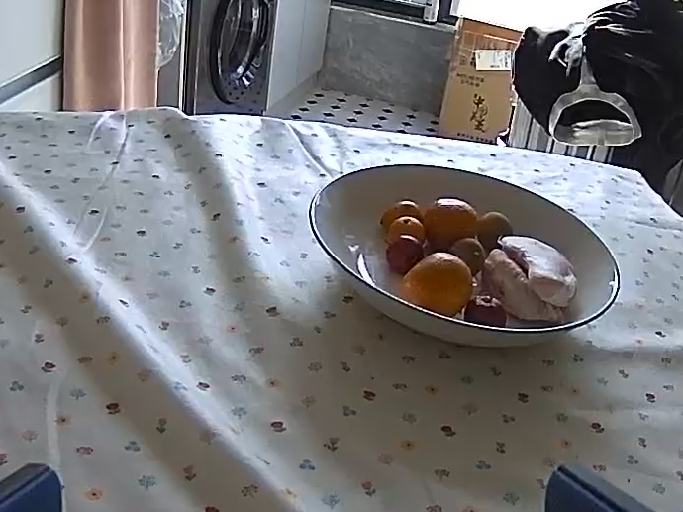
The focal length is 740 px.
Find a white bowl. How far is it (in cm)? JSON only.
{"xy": [344, 213], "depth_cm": 50.4}
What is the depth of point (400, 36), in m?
2.871
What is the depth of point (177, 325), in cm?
42.4
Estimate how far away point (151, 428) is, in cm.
35.0
